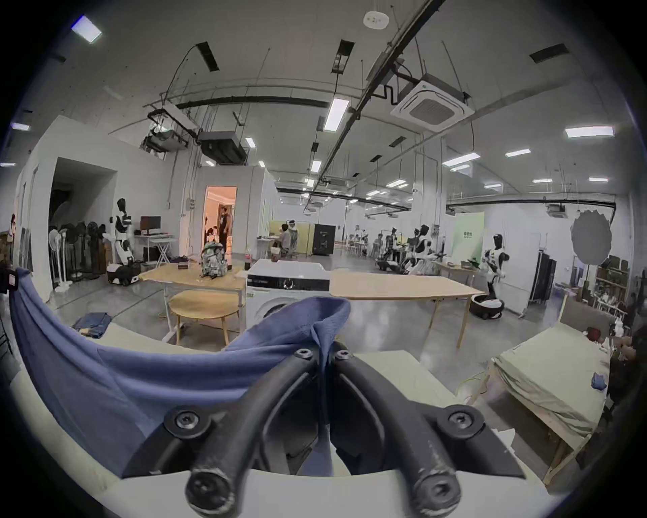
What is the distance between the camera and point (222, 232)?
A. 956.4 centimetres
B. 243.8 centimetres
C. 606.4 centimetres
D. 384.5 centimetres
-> C. 606.4 centimetres
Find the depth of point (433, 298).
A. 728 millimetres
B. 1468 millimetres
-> B. 1468 millimetres
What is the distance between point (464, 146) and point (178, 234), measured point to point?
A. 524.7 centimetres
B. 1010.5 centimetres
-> B. 1010.5 centimetres
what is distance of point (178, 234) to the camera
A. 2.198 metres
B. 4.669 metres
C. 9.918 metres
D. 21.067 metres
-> B. 4.669 metres
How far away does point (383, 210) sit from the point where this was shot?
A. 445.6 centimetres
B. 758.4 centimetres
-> B. 758.4 centimetres
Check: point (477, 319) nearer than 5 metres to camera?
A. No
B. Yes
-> B. Yes
